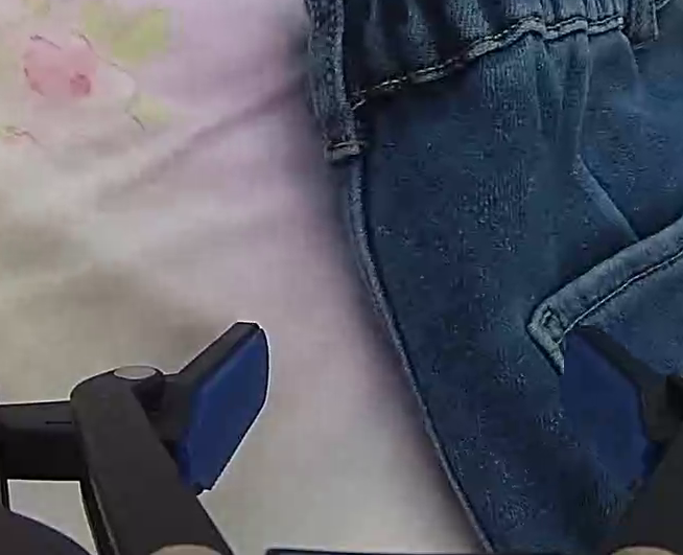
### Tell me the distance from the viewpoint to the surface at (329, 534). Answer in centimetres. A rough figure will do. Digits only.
17

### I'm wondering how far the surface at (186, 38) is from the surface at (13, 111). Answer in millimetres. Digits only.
51

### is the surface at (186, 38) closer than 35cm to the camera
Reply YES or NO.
YES.

